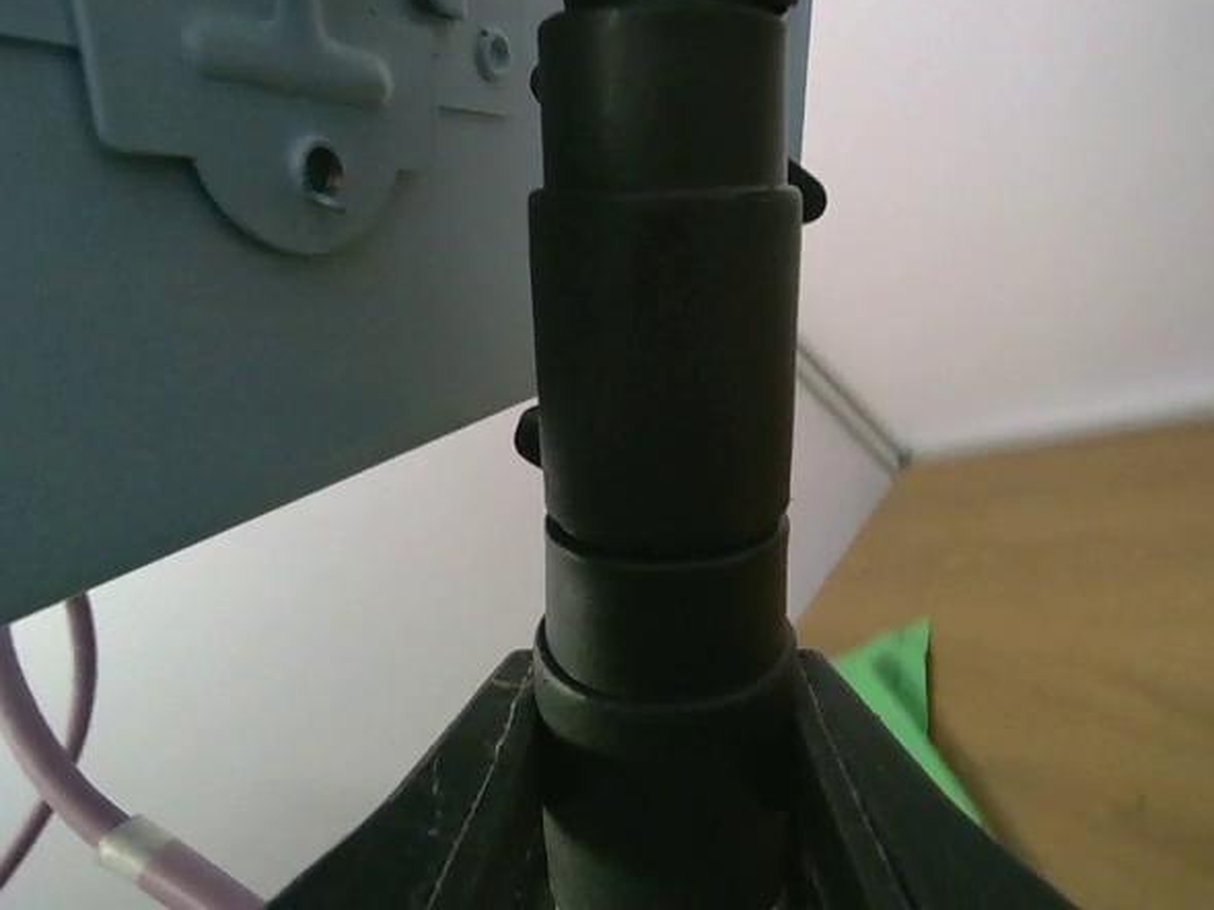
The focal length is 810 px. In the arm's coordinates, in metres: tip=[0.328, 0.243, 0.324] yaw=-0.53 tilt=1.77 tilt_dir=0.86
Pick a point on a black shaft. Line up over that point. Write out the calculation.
Black shaft: at (663, 377)
Going straight down, the gripper lands at: (665, 695)
Error right in the image ≈ 0.028 m
Error up in the image ≈ -0.024 m (as if seen from straight overhead; perspective puts the point's pixel above the landing spot)
Image right, in the arm's axes = (cos(yaw), sin(yaw)) = (cos(-0.53), sin(-0.53)) = (0.863, -0.506)
Image up, in the arm's axes = (-sin(yaw), cos(yaw)) = (0.506, 0.863)
Move = error right × image right + error up × image up = 0.028 × (0.863, -0.506) + (-0.024) × (0.506, 0.863) = (0.012, -0.035) m
Goal = tip + move = (0.328, 0.243) + (0.012, -0.035) = (0.340, 0.208) m
Length of the move = √(0.012² + (-0.035)²) = 0.037 m
Already lined up (within 0.02 m)? 0.037 ≥ 0.02, so no
